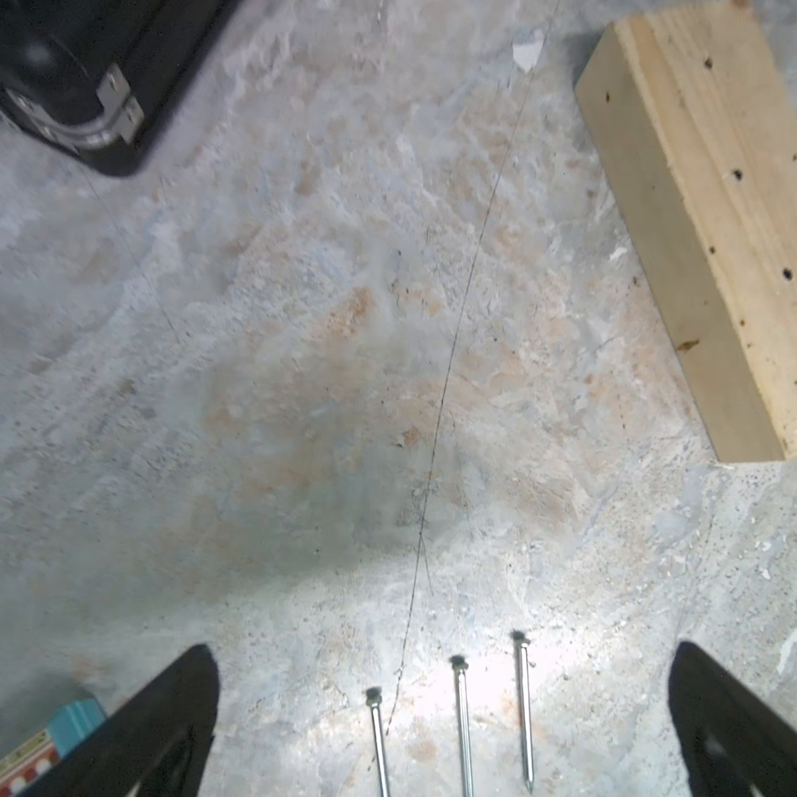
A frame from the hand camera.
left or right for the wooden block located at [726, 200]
right
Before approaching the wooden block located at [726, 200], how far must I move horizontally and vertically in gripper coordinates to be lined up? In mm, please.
126 mm to the right / 75 mm up
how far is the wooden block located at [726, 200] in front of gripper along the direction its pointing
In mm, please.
153 mm
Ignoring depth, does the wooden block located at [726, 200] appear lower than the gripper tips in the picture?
no
